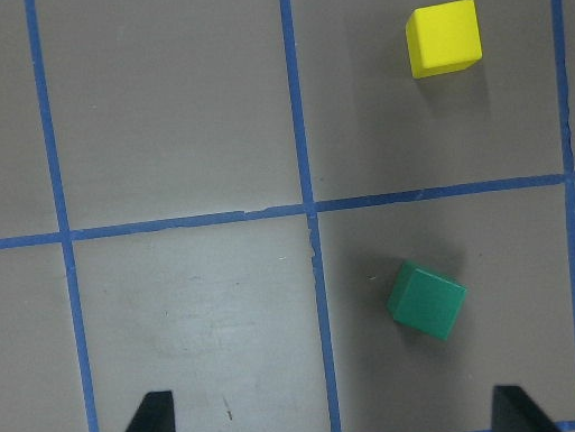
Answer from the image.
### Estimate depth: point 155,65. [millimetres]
484 mm

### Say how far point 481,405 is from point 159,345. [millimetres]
319 mm

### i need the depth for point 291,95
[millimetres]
481 mm

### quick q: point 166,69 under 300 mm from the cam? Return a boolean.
false

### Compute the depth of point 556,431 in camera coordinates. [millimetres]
116 mm

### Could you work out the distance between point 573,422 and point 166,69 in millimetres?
515 mm

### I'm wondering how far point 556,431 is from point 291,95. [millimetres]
402 mm

